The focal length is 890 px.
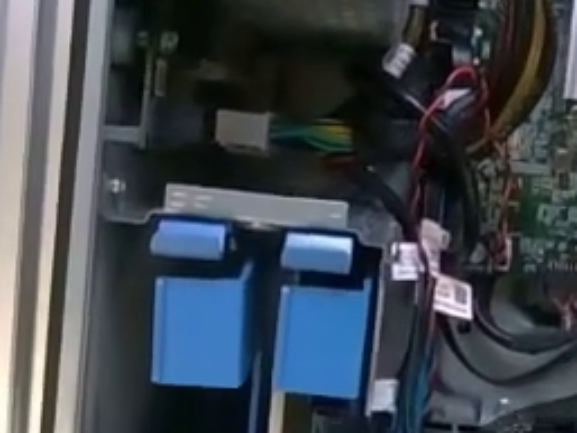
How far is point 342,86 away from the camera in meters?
0.333

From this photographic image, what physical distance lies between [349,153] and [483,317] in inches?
3.81

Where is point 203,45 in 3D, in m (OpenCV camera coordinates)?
(-0.023, -0.046, 0.243)

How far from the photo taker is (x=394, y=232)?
0.290m

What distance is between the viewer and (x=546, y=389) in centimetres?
35.4

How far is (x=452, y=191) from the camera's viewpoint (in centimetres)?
29.6

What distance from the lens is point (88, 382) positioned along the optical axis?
22.3 cm

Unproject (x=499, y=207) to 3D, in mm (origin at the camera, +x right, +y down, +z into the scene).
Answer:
(82, -3, 338)

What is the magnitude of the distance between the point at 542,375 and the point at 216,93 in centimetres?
18.4

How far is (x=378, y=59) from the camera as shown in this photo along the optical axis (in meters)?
0.325

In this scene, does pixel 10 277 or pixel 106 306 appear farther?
pixel 10 277

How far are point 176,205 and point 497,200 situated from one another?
0.532 ft

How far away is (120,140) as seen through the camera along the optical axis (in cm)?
22.1

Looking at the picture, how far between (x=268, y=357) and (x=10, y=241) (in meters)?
0.187

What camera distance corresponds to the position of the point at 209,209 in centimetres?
21.4

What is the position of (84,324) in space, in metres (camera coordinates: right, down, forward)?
(-0.046, 0.025, 0.211)

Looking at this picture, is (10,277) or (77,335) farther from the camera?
(10,277)

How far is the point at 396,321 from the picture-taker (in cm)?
28.8

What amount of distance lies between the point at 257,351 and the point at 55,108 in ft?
0.624

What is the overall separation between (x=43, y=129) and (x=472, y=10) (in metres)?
0.183
